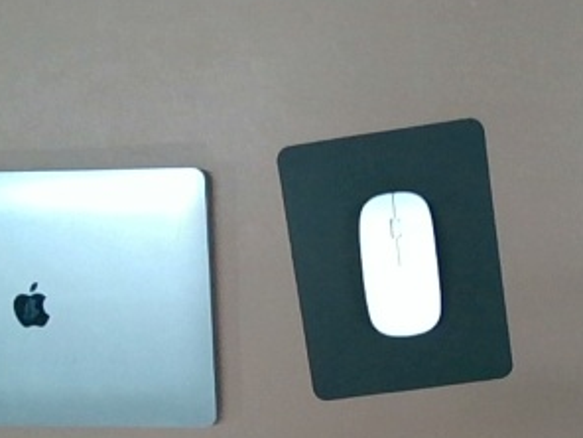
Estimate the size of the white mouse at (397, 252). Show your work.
True size ≈ 11.1 cm
Opposite edges: (391, 194), (407, 335)
Size in pixels = sqrt((407 - 391)^2 + (335 - 194)^2) = 142 px
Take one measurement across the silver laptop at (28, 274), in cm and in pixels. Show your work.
True size ≈ 21.1 cm
Opposite edges: (26, 171), (32, 424)
Size in pixels = sqrt((32 - 26)^2 + (424 - 171)^2) = 253 px
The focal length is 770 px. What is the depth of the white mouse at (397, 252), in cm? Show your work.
Distance = focal length * true size / size in pixels = 770 * 11.1 / 142 = 60.2 cm
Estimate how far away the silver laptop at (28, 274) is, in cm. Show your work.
Distance = focal length * true size / size in pixels = 770 * 21.1 / 253 = 64.2 cm
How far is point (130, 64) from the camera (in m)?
0.60
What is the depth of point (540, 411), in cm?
62.6
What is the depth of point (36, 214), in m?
0.62
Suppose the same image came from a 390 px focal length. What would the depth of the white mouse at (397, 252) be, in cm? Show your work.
Distance = focal length * true size / size in pixels = 390 * 11.1 / 142 = 30.5 cm
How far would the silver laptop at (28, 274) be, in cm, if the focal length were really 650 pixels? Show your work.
Distance = focal length * true size / size in pixels = 650 * 21.1 / 253 = 54.2 cm
